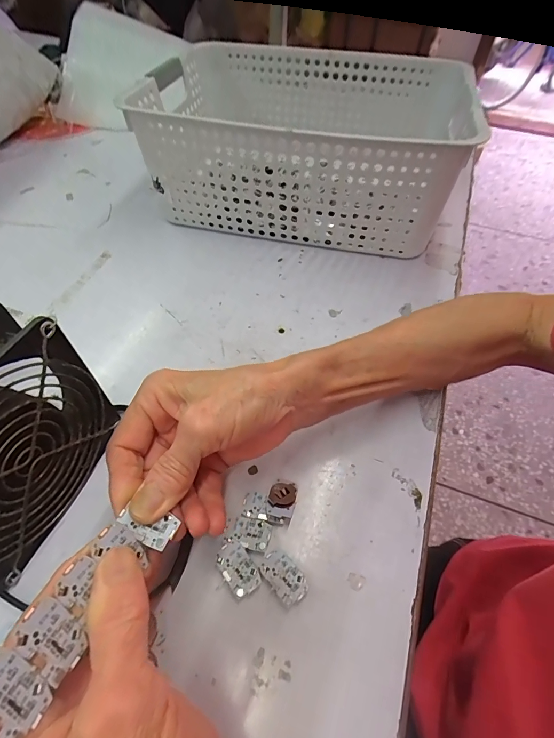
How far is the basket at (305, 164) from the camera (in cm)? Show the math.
Endpoints: (119, 101), (490, 135)
Physical size ≈ 46.1 cm
Size in the image = √((490 − 119)² + (135 − 101)²) = 373 px
Focal length ≈ 360 px
Distance = focal length × physical size ÷ size in the image = 360 × 46.1 ÷ 373 = 44.5 cm
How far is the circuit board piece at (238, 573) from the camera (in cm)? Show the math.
Endpoints: (223, 541), (255, 590)
Physical size ≈ 3.5 cm
Size in the image = √((255 − 223)² + (590 − 541)²) = 59 px
Distance = focal length × physical size ÷ size in the image = 360 × 3.5 ÷ 59 = 21.4 cm
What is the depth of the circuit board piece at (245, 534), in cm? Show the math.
Endpoints: (226, 530), (268, 544)
Physical size ≈ 2.8 cm
Size in the image = √((268 − 226)² + (544 − 530)²) = 44 px
Distance = focal length × physical size ÷ size in the image = 360 × 2.8 ÷ 44 = 22.9 cm
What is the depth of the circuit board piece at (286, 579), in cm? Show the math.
Endpoints: (266, 553), (300, 601)
Physical size ≈ 3.5 cm
Size in the image = √((300 − 266)² + (601 − 553)²) = 59 px
Distance = focal length × physical size ÷ size in the image = 360 × 3.5 ÷ 59 = 21.4 cm
